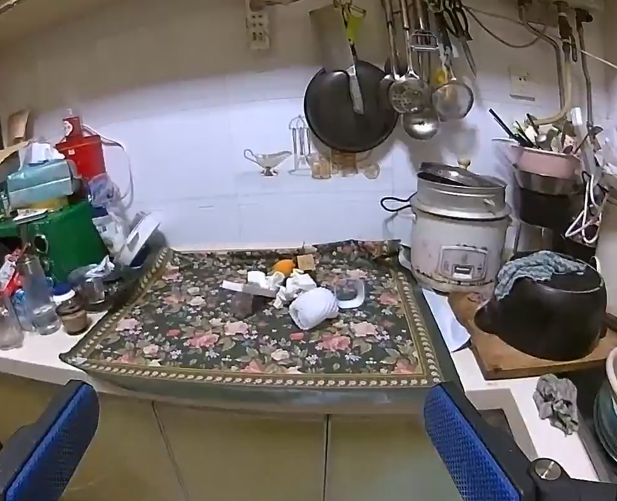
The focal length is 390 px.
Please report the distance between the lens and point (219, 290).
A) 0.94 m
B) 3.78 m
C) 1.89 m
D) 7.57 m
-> A)
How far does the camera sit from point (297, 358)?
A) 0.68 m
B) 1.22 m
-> A)
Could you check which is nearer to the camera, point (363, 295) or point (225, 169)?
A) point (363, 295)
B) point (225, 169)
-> A)
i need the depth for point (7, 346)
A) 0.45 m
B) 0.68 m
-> B)
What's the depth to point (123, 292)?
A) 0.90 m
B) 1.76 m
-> A)
